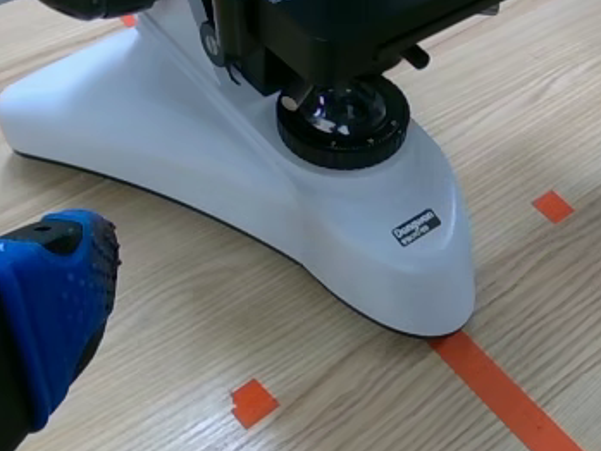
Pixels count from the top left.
Is the spot at (164, 205) less than 20 inches away from where the picture was taken?
A) Yes B) No
Answer: A) Yes
What's the distance from my viewpoint to the microscope at (271, 167)?
A) 7 inches B) 4 inches C) 13 inches D) 2 inches
Answer: C) 13 inches
For this image, determine the depth of the spot at (228, 448).
A) 12 inches B) 24 inches
Answer: A) 12 inches
nearer the camera? the spot at (279, 202) or the spot at (333, 24)
A) the spot at (279, 202) B) the spot at (333, 24)
Answer: B) the spot at (333, 24)
Say the depth of the spot at (188, 11).
A) 1 inch B) 3 inches C) 13 inches D) 6 inches
Answer: C) 13 inches
What's the distance to the spot at (474, 186) from the camera position?
A) 11 inches B) 16 inches
Answer: B) 16 inches
Need depth of the spot at (114, 384) from the camera.
A) 13 inches B) 8 inches
Answer: A) 13 inches
